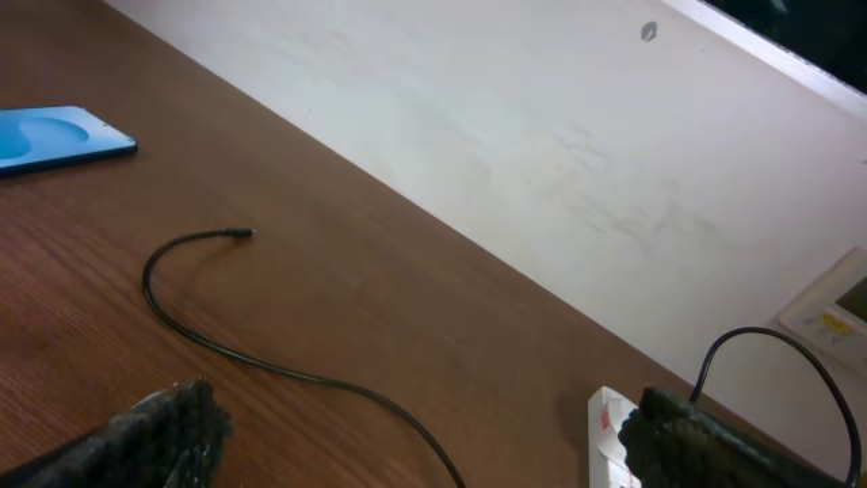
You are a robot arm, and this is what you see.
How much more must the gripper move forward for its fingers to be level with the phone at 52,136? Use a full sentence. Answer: For the fingertips to be even with the phone at 52,136, the arm must advance 0.290 m.
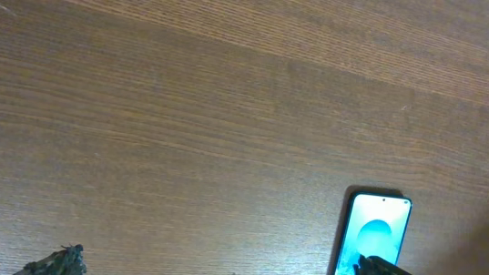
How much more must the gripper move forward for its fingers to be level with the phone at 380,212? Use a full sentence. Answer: For the fingertips to be even with the phone at 380,212, the arm must advance 0.195 m.
